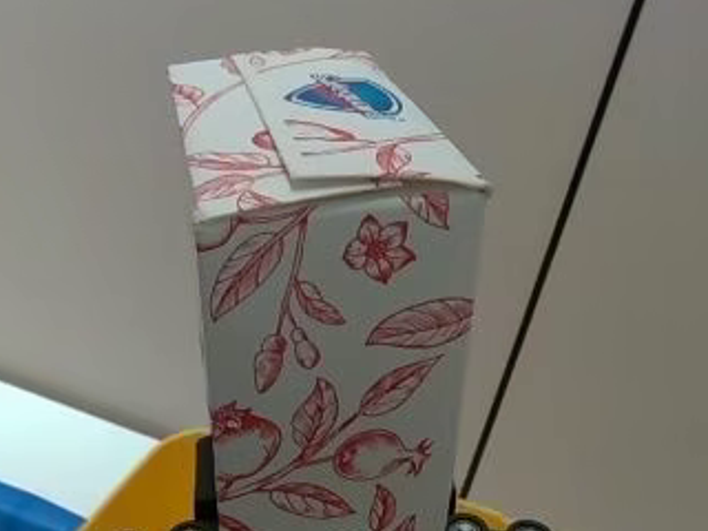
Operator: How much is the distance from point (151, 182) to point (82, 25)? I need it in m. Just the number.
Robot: 0.08
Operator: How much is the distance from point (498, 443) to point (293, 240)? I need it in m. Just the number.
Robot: 0.38
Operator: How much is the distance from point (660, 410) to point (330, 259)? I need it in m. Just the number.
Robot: 0.37
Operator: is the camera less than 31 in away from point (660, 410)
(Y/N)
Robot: Y
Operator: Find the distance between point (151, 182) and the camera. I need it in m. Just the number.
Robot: 0.45
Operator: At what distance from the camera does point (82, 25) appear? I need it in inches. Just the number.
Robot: 17
